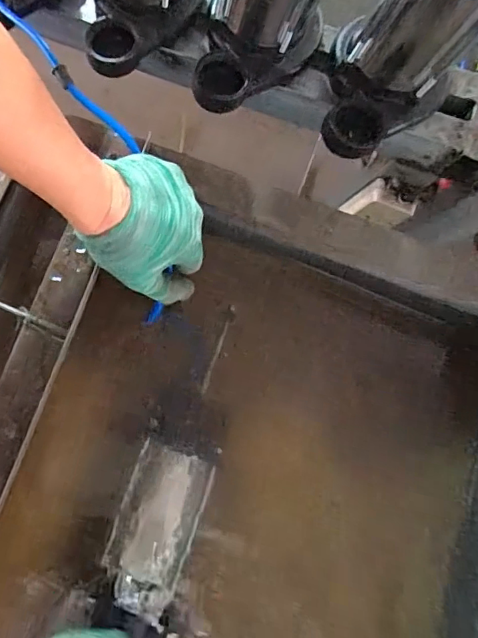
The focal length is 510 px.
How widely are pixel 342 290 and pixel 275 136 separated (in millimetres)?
659

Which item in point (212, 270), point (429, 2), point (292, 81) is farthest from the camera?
point (212, 270)

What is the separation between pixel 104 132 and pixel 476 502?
54.6cm

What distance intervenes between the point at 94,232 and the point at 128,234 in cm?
2.7

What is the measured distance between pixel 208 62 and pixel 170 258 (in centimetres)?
21.8

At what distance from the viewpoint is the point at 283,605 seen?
24.99 inches

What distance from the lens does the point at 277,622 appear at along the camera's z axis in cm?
63.1

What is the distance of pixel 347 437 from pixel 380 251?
228 mm

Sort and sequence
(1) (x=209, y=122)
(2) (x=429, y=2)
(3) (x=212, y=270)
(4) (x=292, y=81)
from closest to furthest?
(2) (x=429, y=2)
(4) (x=292, y=81)
(3) (x=212, y=270)
(1) (x=209, y=122)

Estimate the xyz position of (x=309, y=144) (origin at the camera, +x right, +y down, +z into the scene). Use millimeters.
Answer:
(160, -405, 1151)

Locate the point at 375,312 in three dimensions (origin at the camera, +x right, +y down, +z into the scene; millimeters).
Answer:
(151, -16, 630)

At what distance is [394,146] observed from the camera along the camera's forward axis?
57.3 centimetres

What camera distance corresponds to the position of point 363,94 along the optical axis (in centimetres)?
51.6

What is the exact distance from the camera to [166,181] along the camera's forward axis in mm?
424

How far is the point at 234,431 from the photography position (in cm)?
62.0

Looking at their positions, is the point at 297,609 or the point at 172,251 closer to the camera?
the point at 172,251

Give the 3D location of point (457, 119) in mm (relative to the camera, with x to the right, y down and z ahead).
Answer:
(229, -217, 557)

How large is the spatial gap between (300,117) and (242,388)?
317 millimetres

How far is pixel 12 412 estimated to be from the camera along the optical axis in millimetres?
456

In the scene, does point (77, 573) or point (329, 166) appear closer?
point (77, 573)

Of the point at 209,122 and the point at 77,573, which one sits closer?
the point at 77,573

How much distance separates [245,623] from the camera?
0.630 m

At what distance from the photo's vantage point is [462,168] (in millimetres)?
579
